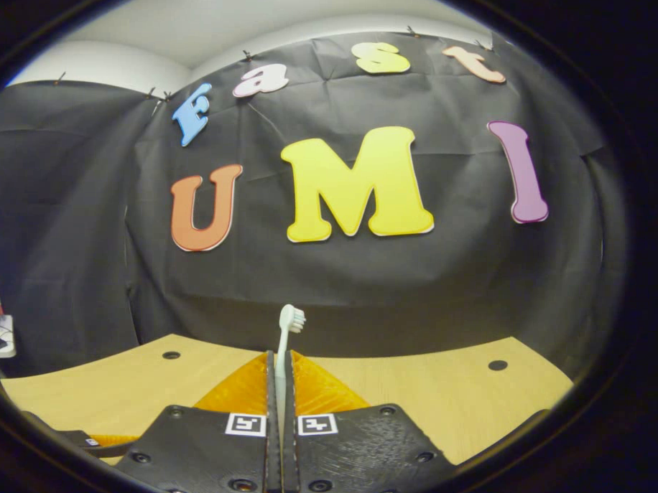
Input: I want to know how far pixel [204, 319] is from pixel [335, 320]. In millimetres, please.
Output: 434 mm.
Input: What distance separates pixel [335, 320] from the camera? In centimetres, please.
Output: 56.2 cm.
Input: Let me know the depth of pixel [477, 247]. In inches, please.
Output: 18.3 in.
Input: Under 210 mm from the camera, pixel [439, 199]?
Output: No.
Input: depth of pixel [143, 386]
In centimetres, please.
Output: 31.2 cm.
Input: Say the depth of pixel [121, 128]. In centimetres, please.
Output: 64.6 cm.
